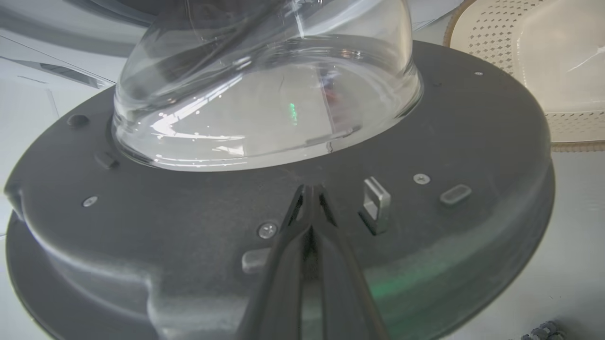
the spot at pixel (105,21) distance from lens: 326 mm
the spot at pixel (65,30) camera depth: 315 mm
distance between the spot at pixel (105,21) and the spot at pixel (65,30): 55 mm
estimated depth of the spot at pixel (557,86): 341 mm
sensor-to-spot at pixel (65,27) distance: 313 mm
